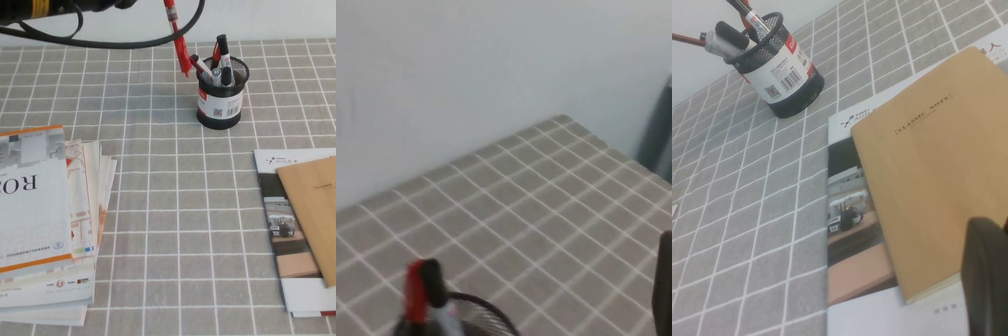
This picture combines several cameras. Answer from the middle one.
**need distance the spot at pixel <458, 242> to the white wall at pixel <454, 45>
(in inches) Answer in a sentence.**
In the real scene, the spot at pixel <458, 242> and the white wall at pixel <454, 45> are separated by 8.4 in, point to point.

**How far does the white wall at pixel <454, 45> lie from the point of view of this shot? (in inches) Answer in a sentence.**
In this image, the depth of the white wall at pixel <454, 45> is roughly 23.1 in.

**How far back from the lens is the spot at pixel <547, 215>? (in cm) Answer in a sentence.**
The depth of the spot at pixel <547, 215> is 66.1 cm.

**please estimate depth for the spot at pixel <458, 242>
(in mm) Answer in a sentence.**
Measured from the camera, the spot at pixel <458, 242> is 585 mm away.

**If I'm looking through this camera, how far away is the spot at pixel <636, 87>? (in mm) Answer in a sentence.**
From the viewpoint of this photo, the spot at pixel <636, 87> is 1074 mm away.

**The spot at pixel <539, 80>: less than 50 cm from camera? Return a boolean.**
false

